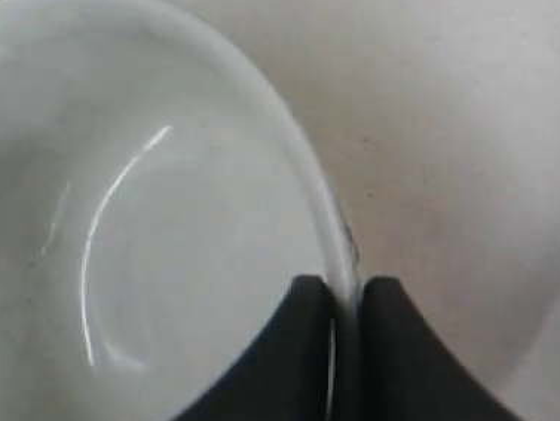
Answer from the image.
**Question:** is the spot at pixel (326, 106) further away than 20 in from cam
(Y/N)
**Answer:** N

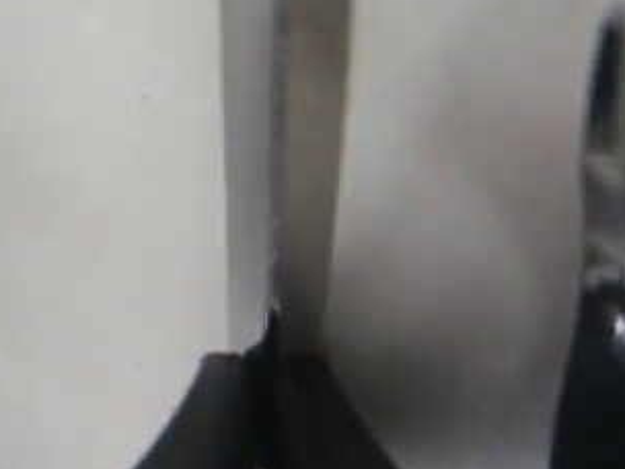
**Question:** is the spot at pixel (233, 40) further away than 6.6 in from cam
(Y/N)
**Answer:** N

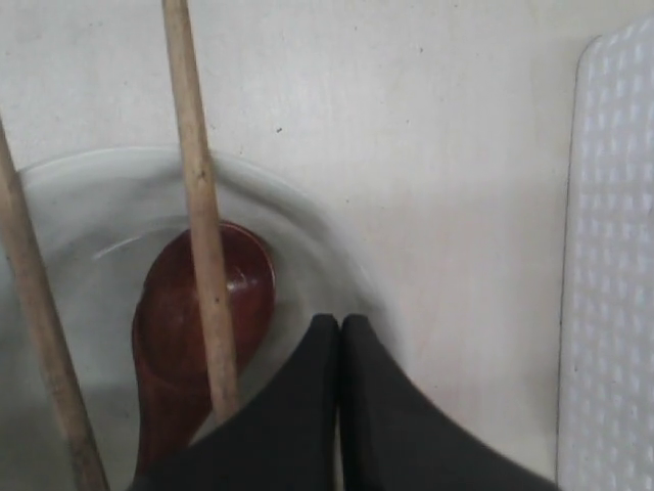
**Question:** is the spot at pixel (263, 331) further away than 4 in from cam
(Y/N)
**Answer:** Y

